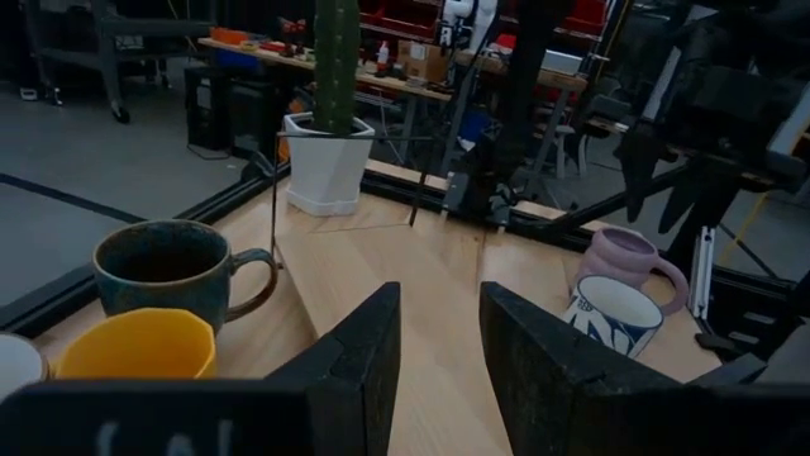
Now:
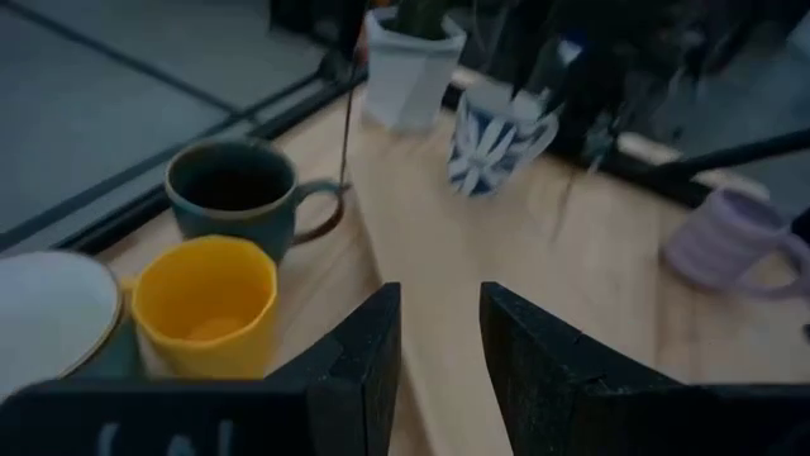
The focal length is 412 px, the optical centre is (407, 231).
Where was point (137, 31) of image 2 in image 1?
[42, 157]
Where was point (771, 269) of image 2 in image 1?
[654, 291]
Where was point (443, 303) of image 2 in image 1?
hidden
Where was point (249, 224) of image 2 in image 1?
[183, 292]
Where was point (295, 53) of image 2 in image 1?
[216, 167]
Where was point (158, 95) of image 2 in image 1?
[65, 218]
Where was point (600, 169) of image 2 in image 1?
[507, 231]
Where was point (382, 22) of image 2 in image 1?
[299, 122]
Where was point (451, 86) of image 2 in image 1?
[367, 172]
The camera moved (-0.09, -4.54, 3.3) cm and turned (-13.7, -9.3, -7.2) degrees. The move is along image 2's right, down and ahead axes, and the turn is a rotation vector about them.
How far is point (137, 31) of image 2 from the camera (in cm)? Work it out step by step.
Match in image 1: (42, 157)
Lens distortion: small
Corrected for the turn = (42, 157) rotated by (13.7, 9.3, 7.2) degrees = (141, 24)
Parallax in y = 24 - 31 = -7 px, too small to triangulate
Estimated depth ≈ 246.3 cm
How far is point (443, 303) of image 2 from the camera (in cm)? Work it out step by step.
Match in image 1: hidden, so can't triangulate
Estimated depth ≈ 34.9 cm
